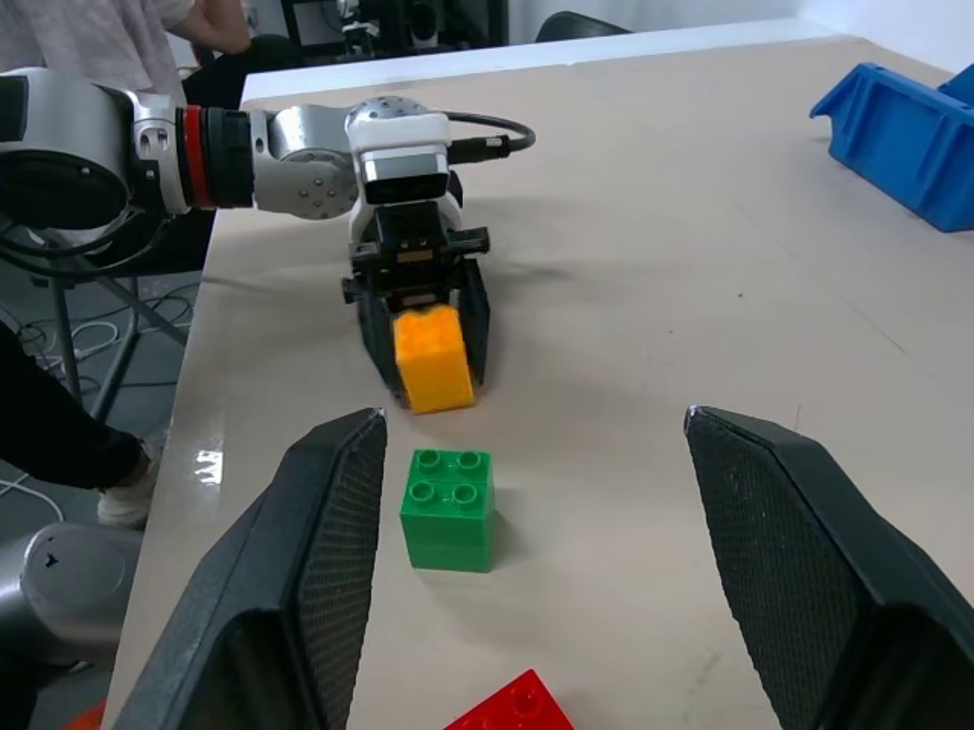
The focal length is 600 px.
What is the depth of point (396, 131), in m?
0.30
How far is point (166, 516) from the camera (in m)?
0.27
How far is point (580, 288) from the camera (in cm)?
39.1
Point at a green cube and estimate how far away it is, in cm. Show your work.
Position in the image: (448, 502)
Edge pixels: (445, 568), (449, 451)
Size in the image = sqrt((449 - 445)**2 + (568 - 451)**2) = 117 px
Physical size ~ 4.6 cm
Distance from the camera = focal length * physical size / size in the image = 600 * 4.6 / 117 = 23.6 cm
